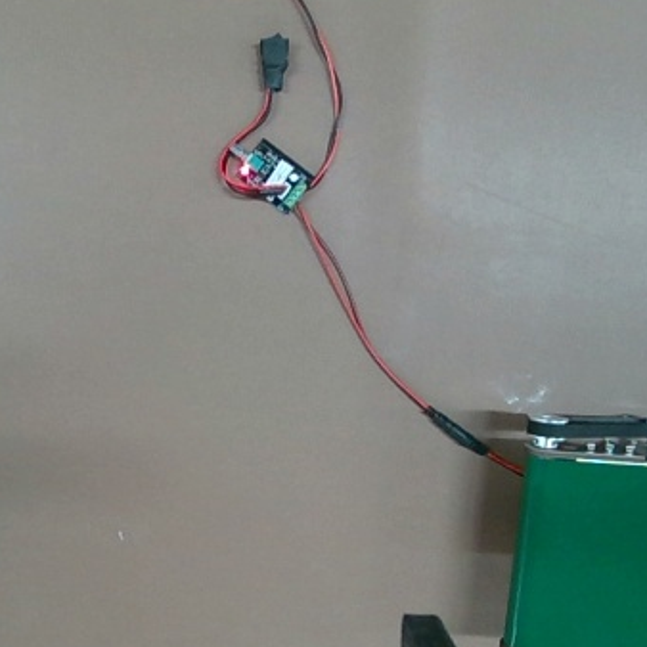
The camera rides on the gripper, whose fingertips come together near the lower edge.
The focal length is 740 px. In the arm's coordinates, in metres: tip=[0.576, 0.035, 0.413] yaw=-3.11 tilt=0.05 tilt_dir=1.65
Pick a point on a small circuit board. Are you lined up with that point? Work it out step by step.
Small circuit board: pixel (268, 169)
Spot straight below the gripper: (219, 362)
Gap right in the picture ~ 0.040 m
Gap up in the picture ~ 0.146 m
Picture right, in the arm's axes = (cos(yaw), sin(yaw)) = (cos(-3.11), sin(-3.11)) = (-1.000, -0.032)
Picture up, in the arm's axes = (-sin(yaw), cos(yaw)) = (0.032, -1.000)
Move = gap right * picture right + gap up * picture up = 0.040 * (-1.000, -0.032) + 0.146 * (0.032, -1.000) = (-0.035, -0.147) m
Goal = tip + move = (0.576, 0.035) + (-0.035, -0.147) = (0.541, -0.112) m
Distance to move = sqrt((-0.035)**2 + (-0.147)**2) = 0.151 m
Lined up (within 0.02 m)? 0.151 >= 0.02, so no
